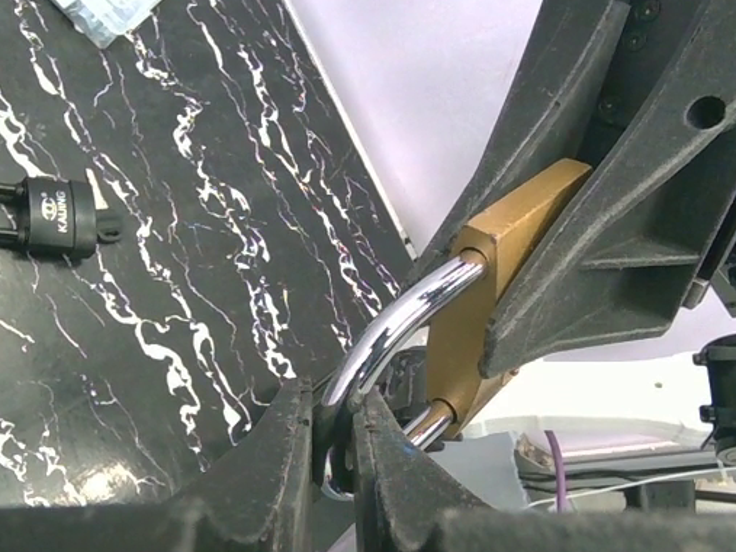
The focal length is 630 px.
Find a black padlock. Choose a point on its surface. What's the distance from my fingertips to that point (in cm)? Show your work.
Where the fingertips would meet: pixel (335, 396), depth ≈ 14.9 cm
Black padlock: pixel (64, 224), depth ≈ 45.3 cm
Forward = object depth − fingertip depth = 45.3 − 14.9 = 30.4 cm
Right of the fingertips ≈ -20.2 cm
Down from the fingertips ≈ -8.8 cm
Distance = √(forward² + right² + down²) = √(30.4² + (-20.2)² + (-8.8)²) = 37.5 cm
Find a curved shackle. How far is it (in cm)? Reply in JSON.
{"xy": [401, 318], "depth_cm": 13.9}
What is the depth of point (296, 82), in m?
0.723
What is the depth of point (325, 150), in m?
0.731
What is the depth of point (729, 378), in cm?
47.1
